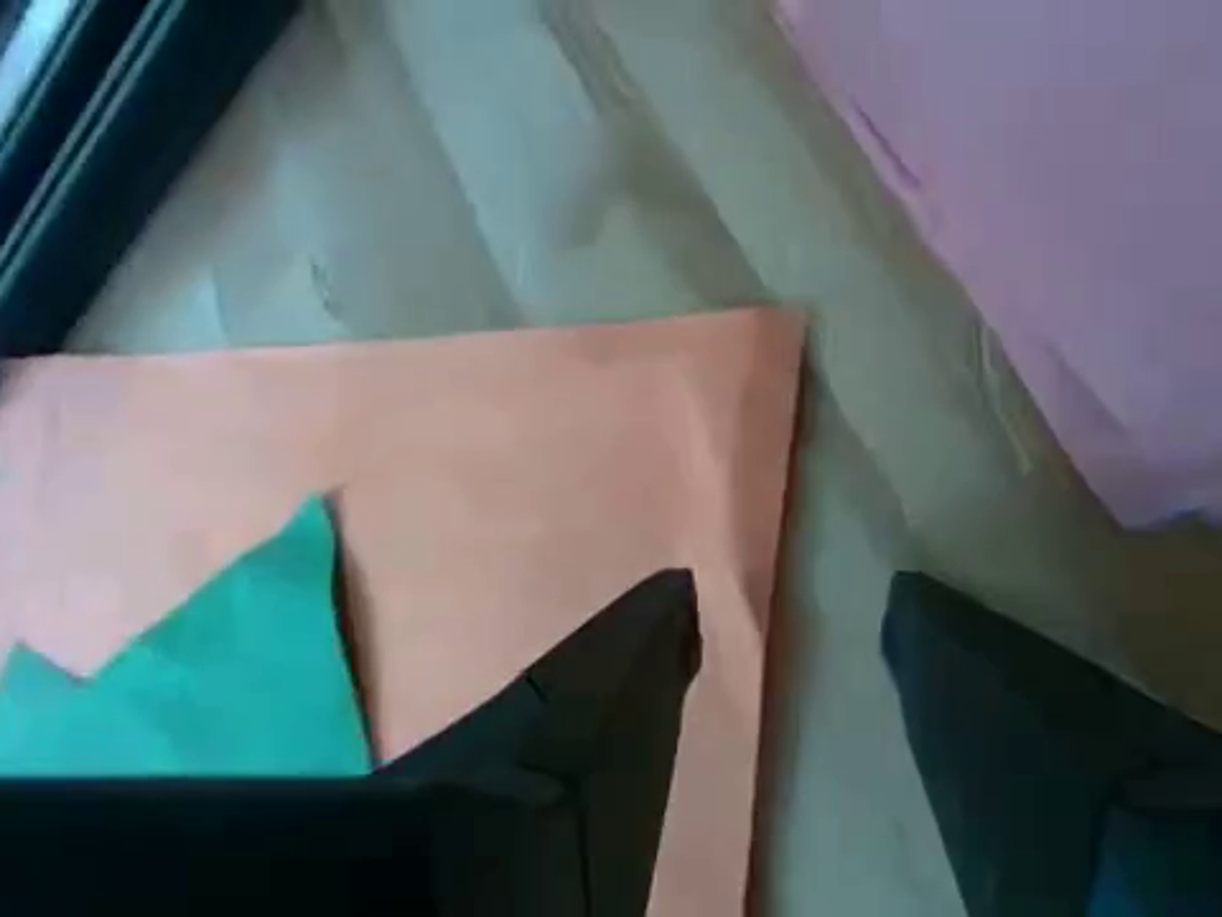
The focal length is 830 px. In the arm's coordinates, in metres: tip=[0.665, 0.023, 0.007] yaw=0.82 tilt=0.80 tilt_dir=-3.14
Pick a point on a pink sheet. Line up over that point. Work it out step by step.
Pink sheet: at (1177, 207)
Spot straight below the gripper: (834, 611)
Gap right in the picture ≈ 0.048 m
Gap up in the picture ≈ 0.048 m
Picture right, in the arm's axes = (cos(yaw), sin(yaw)) = (cos(0.82), sin(0.82)) = (0.682, 0.731)
Picture up, in the arm's axes = (-sin(yaw), cos(yaw)) = (-0.731, 0.682)
Move = gap right × picture right + gap up × picture up = 0.048 × (0.682, 0.731) + 0.048 × (-0.731, 0.682) = (-0.002, 0.068) m
Target = tip + move = (0.665, 0.023) + (-0.002, 0.068) = (0.663, 0.091) m
Length of the move = √((-0.002)² + 0.068²) = 0.068 m
Lined up already (within 0.02 m)? 0.068 ≥ 0.02, so no
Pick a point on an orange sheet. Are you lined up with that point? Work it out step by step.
Orange sheet: at (413, 551)
Spot straight below the gripper: (834, 611)
Gap right in the picture ≈ -0.091 m
Gap up in the picture ≈ 0.014 m
Picture right, in the arm's axes = (cos(yaw), sin(yaw)) = (cos(0.82), sin(0.82)) = (0.682, 0.731)
Picture up, in the arm's axes = (-sin(yaw), cos(yaw)) = (-0.731, 0.682)
Move = gap right × picture right + gap up × picture up = -0.091 × (0.682, 0.731) + 0.014 × (-0.731, 0.682) = (-0.072, -0.057) m
Target = tip + move = (0.665, 0.023) + (-0.072, -0.057) = (0.593, -0.034) m
Length of the move = √((-0.072)² + (-0.057)²) = 0.092 m
Lined up (within 0.02 m)? 0.092 ≥ 0.02, so no
